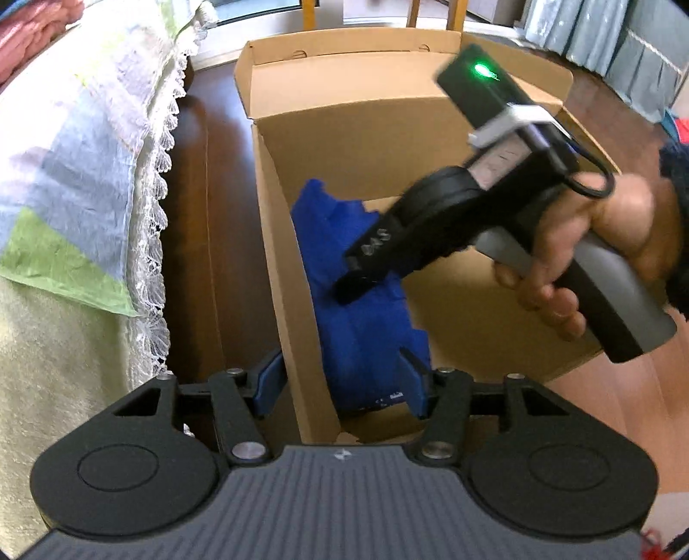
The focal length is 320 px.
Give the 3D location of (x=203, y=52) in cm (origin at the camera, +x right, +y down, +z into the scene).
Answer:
(-44.5, -70.5, 73.6)

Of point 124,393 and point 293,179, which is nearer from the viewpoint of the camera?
point 124,393

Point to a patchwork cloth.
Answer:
[64, 172]

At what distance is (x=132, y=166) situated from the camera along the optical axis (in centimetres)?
24.6

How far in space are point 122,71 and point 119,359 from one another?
292 millimetres

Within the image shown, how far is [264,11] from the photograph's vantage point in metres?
0.746

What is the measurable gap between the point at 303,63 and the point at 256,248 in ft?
0.847

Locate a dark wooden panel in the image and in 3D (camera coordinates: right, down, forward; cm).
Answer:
(206, 215), at (-22.6, -10.5, 47.6)

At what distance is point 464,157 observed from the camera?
0.267 meters

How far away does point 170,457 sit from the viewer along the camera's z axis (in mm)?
51

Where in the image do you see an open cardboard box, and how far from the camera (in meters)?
(387,142), 0.240 meters

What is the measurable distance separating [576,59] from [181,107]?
151.3 cm

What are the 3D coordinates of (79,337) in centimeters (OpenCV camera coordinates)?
(-15.2, 3.2, 13.3)

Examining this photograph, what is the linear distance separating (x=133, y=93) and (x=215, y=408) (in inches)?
14.38

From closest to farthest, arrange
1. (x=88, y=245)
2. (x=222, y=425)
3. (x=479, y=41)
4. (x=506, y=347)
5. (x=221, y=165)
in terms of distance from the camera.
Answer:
(x=222, y=425)
(x=88, y=245)
(x=506, y=347)
(x=479, y=41)
(x=221, y=165)

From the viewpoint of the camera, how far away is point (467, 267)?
0.256 m

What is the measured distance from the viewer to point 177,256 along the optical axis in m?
0.443

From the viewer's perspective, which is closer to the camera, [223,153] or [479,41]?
[479,41]

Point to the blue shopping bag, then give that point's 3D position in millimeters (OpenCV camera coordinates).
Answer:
(357,327), at (6, 30, 206)

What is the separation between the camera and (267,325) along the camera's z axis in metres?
0.391

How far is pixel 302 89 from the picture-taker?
9.28 inches

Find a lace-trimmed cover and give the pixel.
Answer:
[150,215]
